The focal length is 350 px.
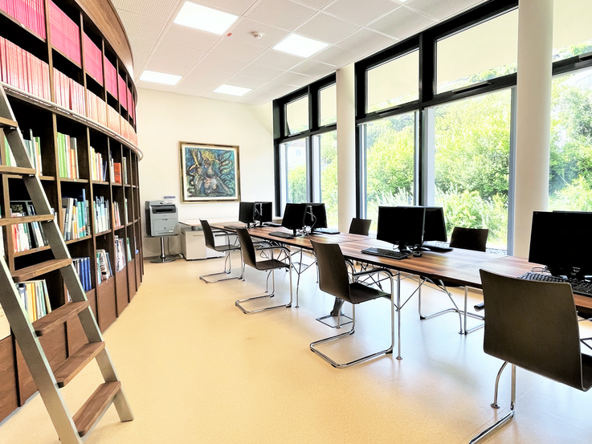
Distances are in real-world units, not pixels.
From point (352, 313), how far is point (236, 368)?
154cm

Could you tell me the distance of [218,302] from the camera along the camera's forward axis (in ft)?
14.0

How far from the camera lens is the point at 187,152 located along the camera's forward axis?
7.58 meters

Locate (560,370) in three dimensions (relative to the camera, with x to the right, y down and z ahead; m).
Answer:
(1.12, 0.63, 1.35)

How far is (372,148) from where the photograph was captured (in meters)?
5.80

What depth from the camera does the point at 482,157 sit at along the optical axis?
410 centimetres

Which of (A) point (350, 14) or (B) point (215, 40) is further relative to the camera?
(B) point (215, 40)

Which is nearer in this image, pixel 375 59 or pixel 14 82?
pixel 14 82

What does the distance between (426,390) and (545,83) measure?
3.12 metres

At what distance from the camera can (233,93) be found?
7.38m

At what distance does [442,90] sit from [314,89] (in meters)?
3.09

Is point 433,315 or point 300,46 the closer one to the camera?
point 433,315

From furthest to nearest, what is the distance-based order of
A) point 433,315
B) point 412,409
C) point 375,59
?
point 375,59 → point 433,315 → point 412,409

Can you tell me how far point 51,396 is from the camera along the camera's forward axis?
163cm

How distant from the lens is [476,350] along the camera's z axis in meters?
2.65

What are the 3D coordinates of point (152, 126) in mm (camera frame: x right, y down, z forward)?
(-2738, -1871, 7274)

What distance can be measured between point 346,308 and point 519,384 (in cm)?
201

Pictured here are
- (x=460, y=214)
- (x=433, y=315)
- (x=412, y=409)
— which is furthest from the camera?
(x=460, y=214)

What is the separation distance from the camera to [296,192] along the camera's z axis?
813cm

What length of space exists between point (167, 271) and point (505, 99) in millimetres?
5570

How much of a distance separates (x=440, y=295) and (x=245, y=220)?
124 inches

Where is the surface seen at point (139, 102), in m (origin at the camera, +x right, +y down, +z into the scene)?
(-2.92, -2.29, 7.14)

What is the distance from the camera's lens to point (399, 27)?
4.25 metres
